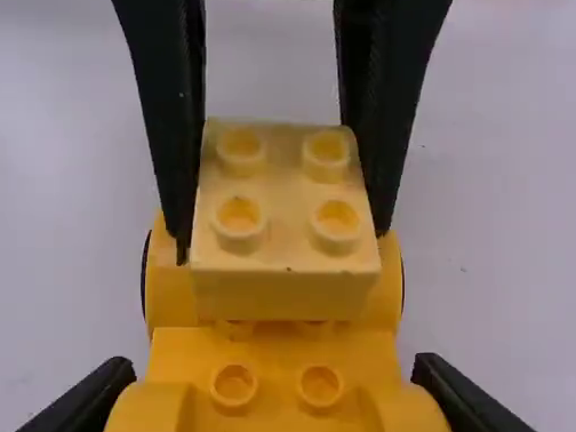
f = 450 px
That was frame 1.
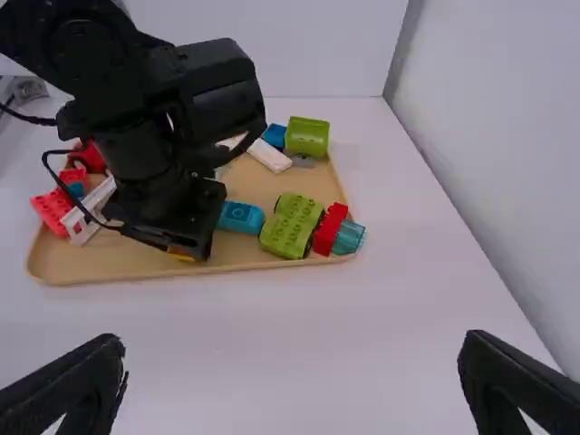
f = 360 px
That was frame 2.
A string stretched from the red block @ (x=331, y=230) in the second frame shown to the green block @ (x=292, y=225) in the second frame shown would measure 48 millimeters.
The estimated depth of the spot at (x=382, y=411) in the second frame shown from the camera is 323 millimeters.
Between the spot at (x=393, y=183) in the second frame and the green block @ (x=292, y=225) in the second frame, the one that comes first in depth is the green block @ (x=292, y=225) in the second frame.
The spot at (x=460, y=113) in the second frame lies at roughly 541 millimeters from the camera.
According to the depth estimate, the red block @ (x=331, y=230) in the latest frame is 424 millimeters from the camera.
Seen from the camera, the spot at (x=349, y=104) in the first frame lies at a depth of 108 millimeters.
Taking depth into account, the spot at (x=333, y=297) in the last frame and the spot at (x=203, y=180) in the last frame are 190 millimeters apart.
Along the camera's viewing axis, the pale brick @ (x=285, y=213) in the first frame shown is 83 millimeters out.
